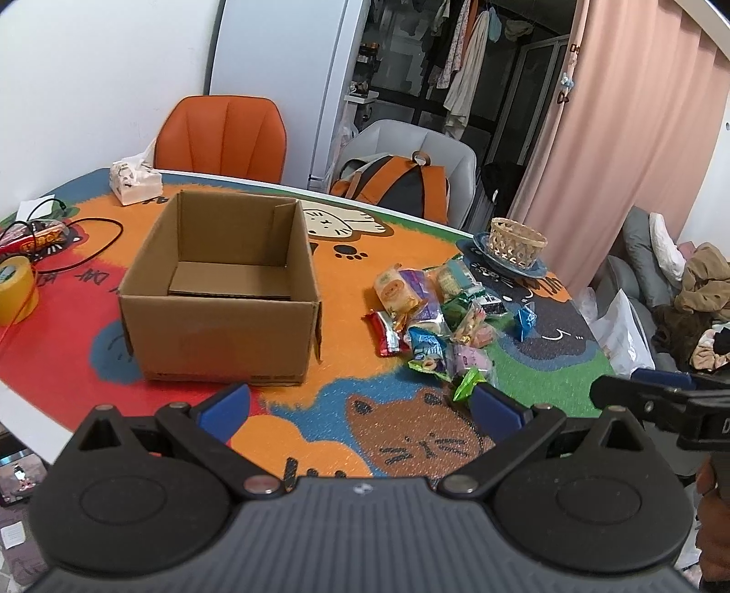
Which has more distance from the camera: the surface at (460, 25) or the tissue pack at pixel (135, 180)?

The farther one is the surface at (460, 25).

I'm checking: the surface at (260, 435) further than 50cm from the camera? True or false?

false

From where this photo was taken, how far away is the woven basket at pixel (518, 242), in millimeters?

553mm or so.

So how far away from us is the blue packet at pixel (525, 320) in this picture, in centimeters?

Approximately 43.6cm.

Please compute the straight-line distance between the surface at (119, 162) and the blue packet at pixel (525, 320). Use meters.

Somewhere around 0.801m.

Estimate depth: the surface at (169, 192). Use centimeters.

Estimated at 58.2cm.

